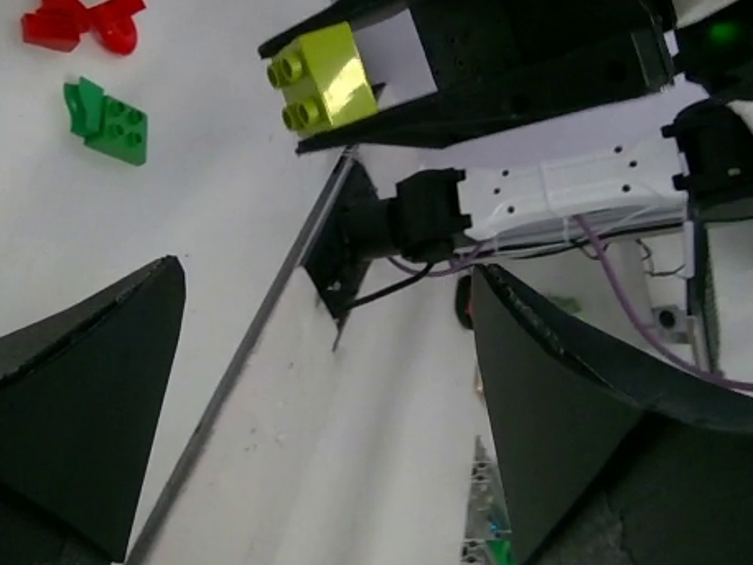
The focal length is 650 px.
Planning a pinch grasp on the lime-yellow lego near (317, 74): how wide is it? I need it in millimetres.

30 mm.

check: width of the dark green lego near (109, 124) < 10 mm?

No.

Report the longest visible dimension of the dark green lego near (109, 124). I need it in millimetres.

58 mm.

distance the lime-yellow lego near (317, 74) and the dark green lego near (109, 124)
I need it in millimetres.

246 mm.

